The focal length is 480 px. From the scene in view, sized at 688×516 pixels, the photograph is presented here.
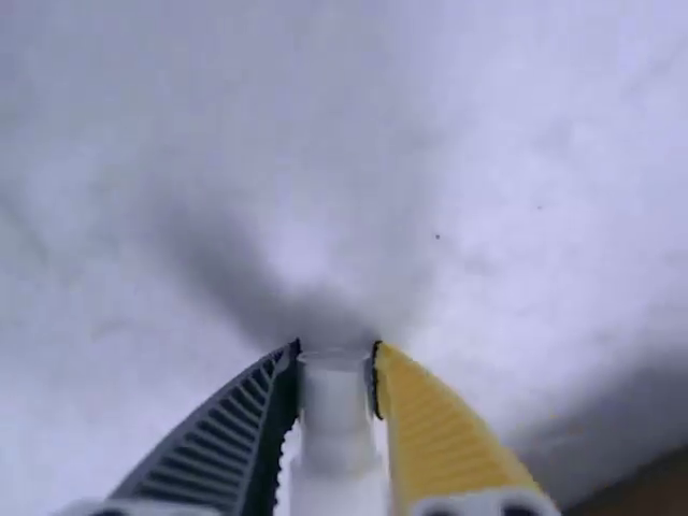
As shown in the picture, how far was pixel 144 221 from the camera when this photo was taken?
4.44 inches

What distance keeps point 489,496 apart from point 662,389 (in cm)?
8.1

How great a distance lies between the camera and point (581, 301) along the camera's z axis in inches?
4.63

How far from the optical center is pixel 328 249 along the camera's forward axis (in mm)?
114

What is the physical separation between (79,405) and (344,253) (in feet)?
0.299

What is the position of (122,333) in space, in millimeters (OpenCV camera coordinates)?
(-59, 20, 128)

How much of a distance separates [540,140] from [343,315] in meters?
0.060

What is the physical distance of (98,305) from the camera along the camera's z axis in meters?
0.124

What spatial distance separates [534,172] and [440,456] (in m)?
0.061

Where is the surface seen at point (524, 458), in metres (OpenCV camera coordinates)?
(0.051, 0.058, 0.141)

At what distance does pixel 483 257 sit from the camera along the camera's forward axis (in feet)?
0.372

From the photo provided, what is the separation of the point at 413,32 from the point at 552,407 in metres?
0.102

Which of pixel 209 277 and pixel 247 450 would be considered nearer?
pixel 247 450

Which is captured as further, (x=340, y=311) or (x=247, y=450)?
(x=340, y=311)

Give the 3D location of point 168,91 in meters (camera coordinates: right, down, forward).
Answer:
(-0.036, -0.034, 0.099)

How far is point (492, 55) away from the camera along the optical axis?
94 millimetres

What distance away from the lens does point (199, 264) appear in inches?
4.62

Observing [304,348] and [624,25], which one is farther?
[304,348]

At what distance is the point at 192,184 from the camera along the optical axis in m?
0.108

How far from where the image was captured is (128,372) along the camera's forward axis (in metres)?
0.133

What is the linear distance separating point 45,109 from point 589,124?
0.369ft
